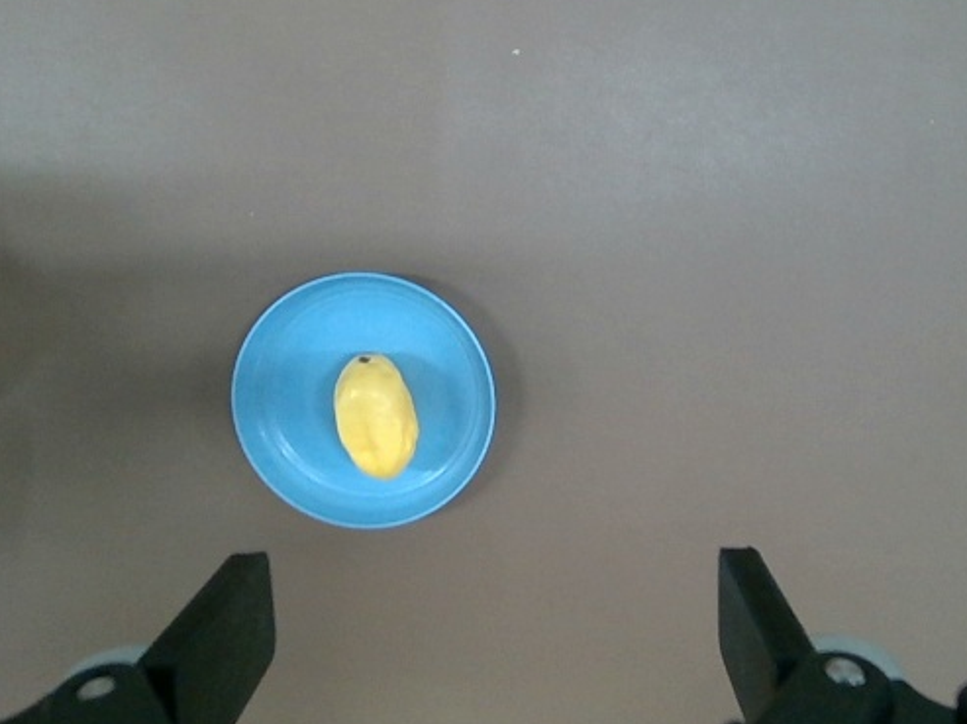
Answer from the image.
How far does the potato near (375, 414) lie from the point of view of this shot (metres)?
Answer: Around 0.530 m.
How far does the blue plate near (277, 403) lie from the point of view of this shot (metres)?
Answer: Around 0.582 m.
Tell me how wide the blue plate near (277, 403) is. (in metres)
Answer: Around 0.198 m across.
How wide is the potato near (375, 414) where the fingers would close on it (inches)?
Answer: 2.2 in
